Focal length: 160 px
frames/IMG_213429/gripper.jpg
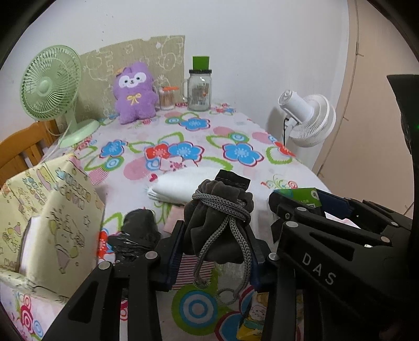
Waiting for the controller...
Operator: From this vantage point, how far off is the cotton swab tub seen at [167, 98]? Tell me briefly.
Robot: Approximately 18.8 inches.
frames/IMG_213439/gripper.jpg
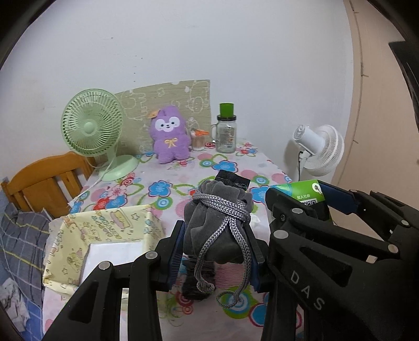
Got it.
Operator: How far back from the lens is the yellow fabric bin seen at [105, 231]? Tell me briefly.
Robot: 10.0 inches or so.
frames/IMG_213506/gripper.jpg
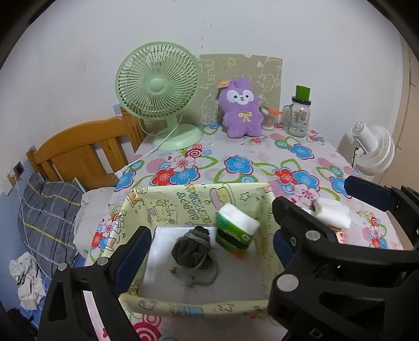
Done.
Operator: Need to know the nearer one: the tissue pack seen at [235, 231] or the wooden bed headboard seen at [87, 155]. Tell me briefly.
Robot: The tissue pack is nearer the lens.
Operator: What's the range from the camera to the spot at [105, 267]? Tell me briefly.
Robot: I'd estimate 2.5 inches.
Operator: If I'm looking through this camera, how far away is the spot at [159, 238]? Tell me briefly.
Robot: Roughly 9.9 inches from the viewpoint.
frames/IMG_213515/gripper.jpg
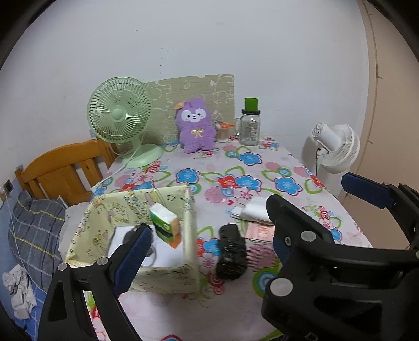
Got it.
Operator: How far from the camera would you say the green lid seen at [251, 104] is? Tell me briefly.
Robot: Roughly 20.9 inches from the viewpoint.
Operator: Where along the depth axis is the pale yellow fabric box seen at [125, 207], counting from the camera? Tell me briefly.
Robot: The depth is 11.0 inches.
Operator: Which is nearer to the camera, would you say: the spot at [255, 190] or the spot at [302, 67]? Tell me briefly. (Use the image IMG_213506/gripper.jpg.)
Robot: The spot at [255, 190] is nearer.
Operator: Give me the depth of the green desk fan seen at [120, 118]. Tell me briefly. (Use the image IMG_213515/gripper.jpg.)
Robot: Its depth is about 15.3 inches.
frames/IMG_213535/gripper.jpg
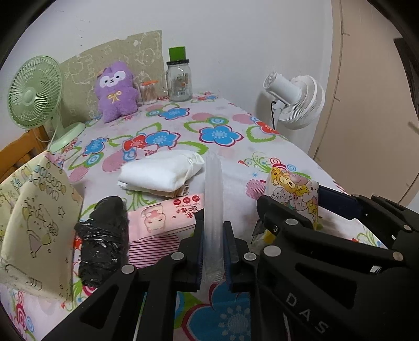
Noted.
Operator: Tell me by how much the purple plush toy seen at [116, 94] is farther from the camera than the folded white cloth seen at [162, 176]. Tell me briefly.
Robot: The purple plush toy seen at [116, 94] is farther by 8.8 inches.
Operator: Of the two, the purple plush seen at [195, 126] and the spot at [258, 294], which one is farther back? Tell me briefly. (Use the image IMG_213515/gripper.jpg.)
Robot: The purple plush seen at [195, 126] is the more distant one.
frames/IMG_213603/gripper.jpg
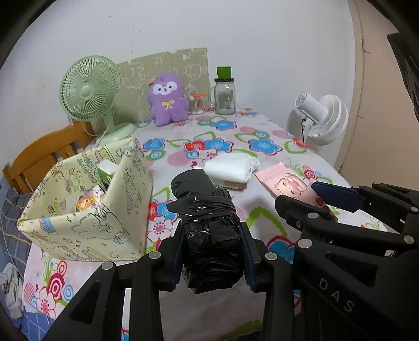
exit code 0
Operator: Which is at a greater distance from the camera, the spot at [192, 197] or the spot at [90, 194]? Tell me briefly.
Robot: The spot at [90, 194].
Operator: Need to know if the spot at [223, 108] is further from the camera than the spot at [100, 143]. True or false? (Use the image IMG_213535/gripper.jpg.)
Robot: true
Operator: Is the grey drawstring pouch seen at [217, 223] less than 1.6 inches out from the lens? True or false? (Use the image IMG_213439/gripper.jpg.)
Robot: false
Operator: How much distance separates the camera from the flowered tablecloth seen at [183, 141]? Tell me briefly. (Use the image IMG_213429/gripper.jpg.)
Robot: 13.2 inches, roughly.
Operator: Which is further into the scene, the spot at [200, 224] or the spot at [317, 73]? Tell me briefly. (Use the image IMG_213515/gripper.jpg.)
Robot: The spot at [317, 73] is deeper.
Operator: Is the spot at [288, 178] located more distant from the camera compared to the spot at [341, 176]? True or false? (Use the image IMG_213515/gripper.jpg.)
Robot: false
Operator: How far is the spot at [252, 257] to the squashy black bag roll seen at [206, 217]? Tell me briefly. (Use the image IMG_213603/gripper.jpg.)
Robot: approx 1.5 inches
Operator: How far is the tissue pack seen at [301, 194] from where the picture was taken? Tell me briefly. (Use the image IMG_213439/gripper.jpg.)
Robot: 4.8 inches from the camera.
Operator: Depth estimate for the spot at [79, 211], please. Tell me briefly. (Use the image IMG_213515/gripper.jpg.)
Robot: The spot at [79, 211] sits about 19.0 inches away.
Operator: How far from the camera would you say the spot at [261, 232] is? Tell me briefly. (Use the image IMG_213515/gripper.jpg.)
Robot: Roughly 11.4 inches.
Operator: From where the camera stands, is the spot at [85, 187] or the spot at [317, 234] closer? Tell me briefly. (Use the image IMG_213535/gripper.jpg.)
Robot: The spot at [317, 234] is nearer.
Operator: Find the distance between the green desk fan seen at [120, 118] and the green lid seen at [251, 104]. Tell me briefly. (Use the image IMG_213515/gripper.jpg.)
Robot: About 17.6 inches apart.
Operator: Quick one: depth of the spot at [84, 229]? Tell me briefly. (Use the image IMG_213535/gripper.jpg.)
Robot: It's about 4.5 inches away.
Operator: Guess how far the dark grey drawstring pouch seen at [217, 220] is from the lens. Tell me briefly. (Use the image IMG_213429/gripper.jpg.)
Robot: Around 3.8 inches.
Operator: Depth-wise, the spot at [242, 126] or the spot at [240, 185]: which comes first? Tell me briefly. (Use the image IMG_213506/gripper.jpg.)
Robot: Looks like the spot at [240, 185].
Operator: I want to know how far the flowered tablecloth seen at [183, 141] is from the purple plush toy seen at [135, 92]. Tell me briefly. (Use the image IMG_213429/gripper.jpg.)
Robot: Approximately 10.1 inches.
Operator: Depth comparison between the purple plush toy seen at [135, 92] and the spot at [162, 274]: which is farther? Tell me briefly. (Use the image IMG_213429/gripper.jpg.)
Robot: The purple plush toy seen at [135, 92] is the farther one.
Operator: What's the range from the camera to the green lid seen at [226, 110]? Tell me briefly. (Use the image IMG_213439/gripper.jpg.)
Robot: Its depth is about 20.8 inches.
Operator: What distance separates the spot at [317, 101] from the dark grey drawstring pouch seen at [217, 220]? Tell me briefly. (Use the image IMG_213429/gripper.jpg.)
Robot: Just about 30.9 inches.
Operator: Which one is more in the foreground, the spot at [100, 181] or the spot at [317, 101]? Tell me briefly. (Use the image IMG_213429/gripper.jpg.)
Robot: The nearer one is the spot at [100, 181].
